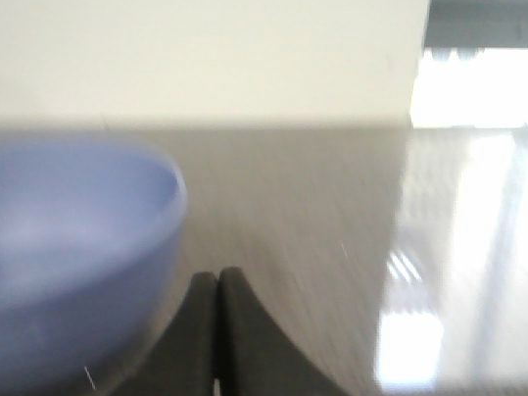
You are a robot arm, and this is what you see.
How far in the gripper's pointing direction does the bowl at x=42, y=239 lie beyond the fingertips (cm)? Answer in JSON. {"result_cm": 15.9}
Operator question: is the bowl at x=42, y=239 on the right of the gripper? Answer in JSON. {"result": false}
